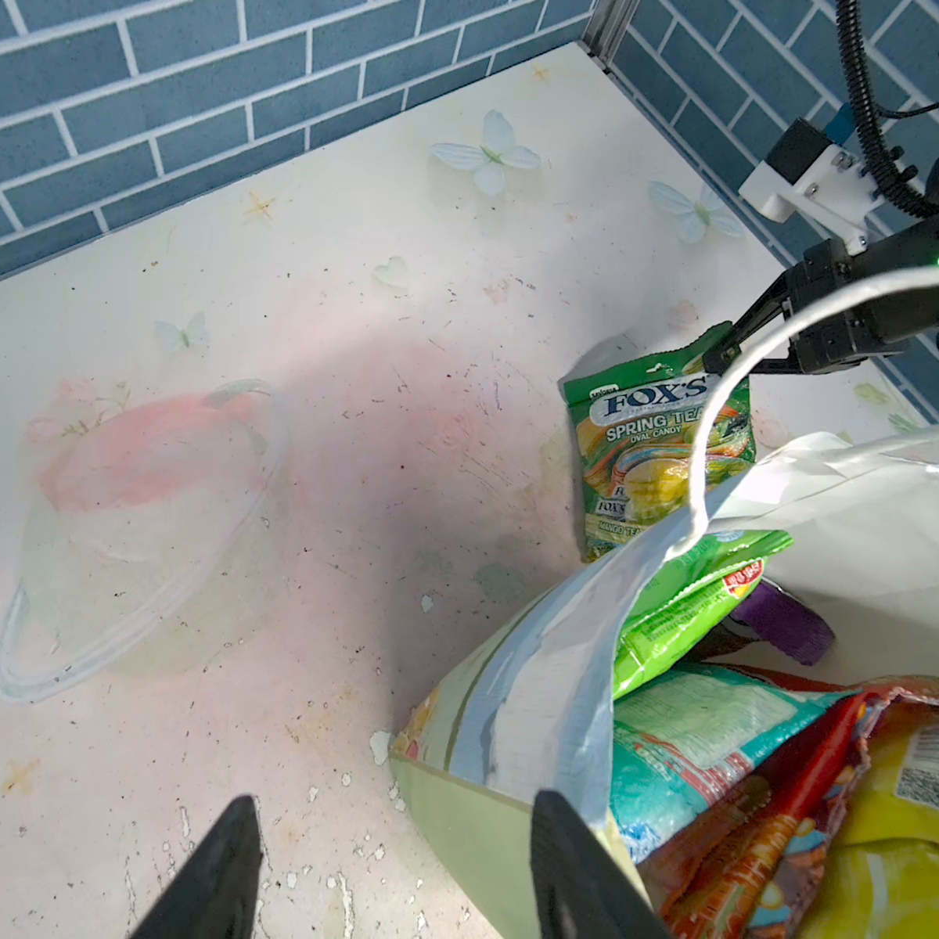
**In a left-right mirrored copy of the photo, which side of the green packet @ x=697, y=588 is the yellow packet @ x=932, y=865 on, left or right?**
left

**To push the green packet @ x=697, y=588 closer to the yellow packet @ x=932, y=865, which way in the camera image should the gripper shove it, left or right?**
right

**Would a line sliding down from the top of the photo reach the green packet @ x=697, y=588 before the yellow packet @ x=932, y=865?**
yes

